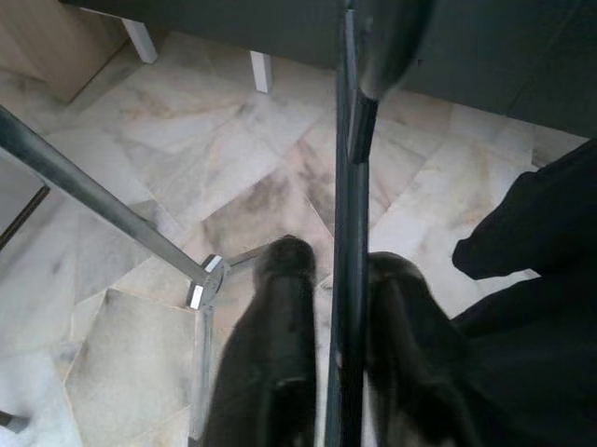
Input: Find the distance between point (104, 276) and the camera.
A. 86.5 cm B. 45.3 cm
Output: A
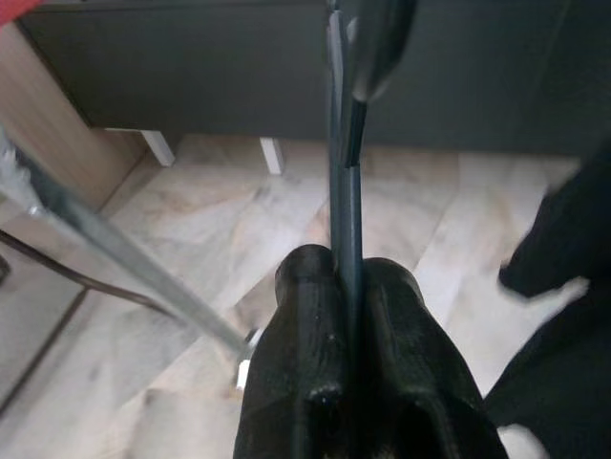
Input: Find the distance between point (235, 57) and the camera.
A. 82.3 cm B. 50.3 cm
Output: A
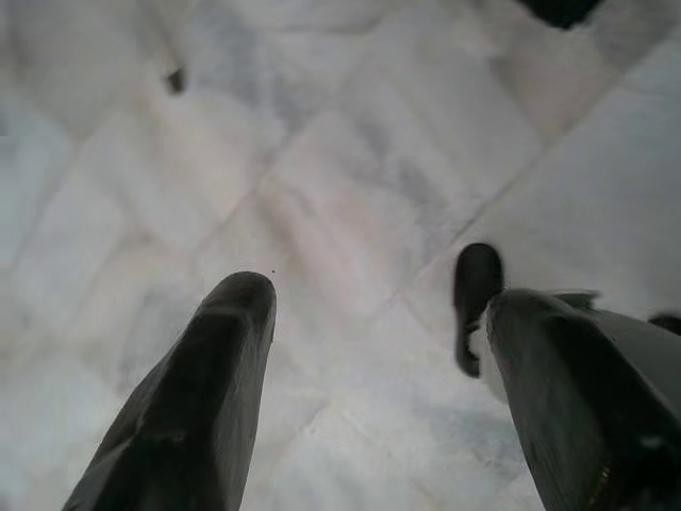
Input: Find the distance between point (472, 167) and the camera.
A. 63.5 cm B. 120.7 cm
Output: A
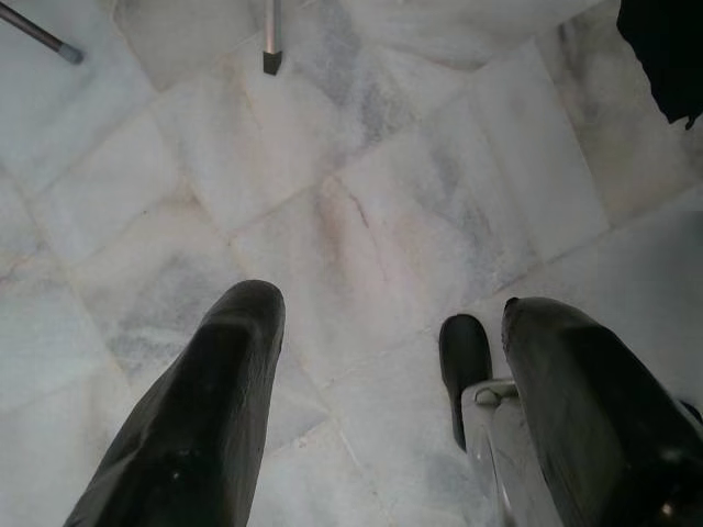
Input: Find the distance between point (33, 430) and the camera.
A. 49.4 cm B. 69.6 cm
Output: B
